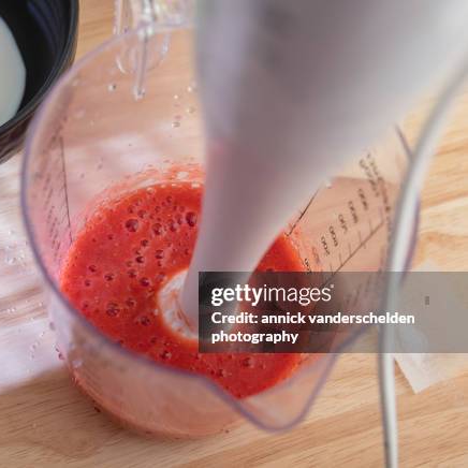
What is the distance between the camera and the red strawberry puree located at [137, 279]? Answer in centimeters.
40.6
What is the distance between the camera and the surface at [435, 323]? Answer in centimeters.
41.3
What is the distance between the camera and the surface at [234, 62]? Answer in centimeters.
25.9
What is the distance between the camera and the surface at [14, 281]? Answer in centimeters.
41.9
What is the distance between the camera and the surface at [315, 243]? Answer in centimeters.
41.6
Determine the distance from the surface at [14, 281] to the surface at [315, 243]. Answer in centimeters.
11.2
